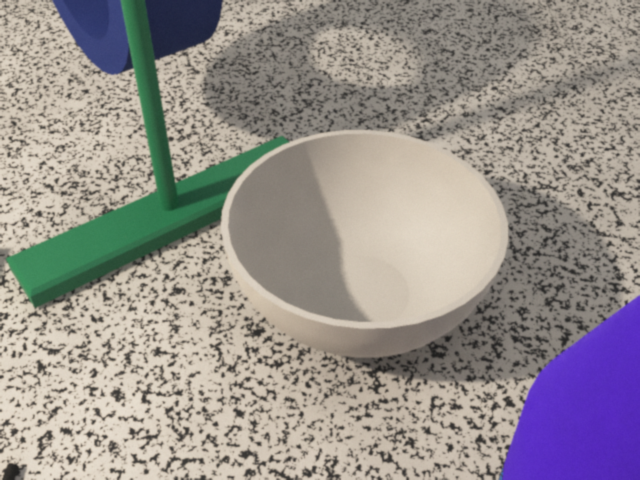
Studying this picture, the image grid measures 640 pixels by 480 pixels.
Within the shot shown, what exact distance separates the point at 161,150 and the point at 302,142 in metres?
0.066

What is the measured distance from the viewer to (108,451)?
0.310 meters

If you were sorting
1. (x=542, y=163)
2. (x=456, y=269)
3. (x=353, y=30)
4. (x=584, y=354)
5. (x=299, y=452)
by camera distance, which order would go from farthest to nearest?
(x=353, y=30) → (x=542, y=163) → (x=456, y=269) → (x=299, y=452) → (x=584, y=354)

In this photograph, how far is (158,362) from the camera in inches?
13.39

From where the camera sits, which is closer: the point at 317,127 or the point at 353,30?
the point at 317,127

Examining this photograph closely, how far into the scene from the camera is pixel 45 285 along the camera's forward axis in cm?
35.6

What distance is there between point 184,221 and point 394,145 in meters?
0.110

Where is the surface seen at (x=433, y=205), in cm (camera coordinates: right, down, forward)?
(5.4, -1.7, 37.4)

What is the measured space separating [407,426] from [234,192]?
0.123 meters

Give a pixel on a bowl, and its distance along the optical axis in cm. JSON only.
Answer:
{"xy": [363, 240], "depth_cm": 38.6}

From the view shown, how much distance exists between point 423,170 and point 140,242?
141mm

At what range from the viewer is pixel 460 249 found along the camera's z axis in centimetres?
36.0

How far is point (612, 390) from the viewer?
0.135 m

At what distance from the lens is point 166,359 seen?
341mm

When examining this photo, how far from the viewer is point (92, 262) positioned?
1.202ft

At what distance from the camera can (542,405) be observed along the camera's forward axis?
0.155m

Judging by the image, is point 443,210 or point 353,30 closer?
point 443,210

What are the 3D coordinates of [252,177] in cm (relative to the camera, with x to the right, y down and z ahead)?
(-3.1, -2.8, 35.3)
